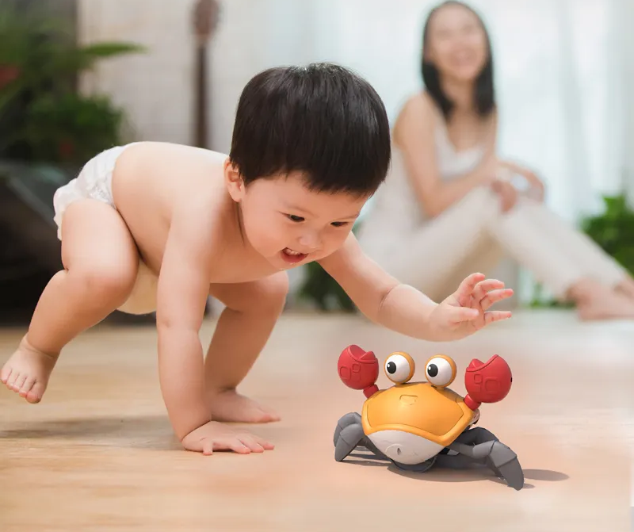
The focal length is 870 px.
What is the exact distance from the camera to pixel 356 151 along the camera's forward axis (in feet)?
3.21

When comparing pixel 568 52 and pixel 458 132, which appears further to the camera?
pixel 568 52

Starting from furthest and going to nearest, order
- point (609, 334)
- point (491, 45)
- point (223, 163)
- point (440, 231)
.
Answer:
point (491, 45) → point (440, 231) → point (609, 334) → point (223, 163)

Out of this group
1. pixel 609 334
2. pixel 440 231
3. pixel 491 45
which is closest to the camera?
pixel 609 334

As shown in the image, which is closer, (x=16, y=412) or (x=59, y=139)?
(x=16, y=412)

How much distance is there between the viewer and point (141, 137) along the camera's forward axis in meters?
3.98

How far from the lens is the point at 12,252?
2963 millimetres

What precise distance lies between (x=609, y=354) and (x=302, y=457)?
1286 mm

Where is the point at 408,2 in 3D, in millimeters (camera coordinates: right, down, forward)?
(436, -1254, 4125)

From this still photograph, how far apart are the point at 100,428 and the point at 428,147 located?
230 cm

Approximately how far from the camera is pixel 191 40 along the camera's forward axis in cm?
399

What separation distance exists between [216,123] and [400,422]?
3.26 m

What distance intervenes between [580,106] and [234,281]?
332 cm

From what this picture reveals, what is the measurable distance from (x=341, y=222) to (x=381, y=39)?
10.8 feet

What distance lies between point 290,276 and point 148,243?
9.38 feet

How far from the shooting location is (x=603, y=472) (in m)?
0.94

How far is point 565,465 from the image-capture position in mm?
977

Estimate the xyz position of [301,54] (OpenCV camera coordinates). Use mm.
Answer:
(-74, -1015, 4152)

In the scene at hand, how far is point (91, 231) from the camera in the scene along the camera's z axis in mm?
1209

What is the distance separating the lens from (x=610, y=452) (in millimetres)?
1047

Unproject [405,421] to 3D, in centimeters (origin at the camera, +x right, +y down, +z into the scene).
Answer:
(9, 16, 92)

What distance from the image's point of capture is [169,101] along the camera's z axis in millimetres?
3980

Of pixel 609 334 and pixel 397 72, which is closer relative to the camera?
pixel 609 334
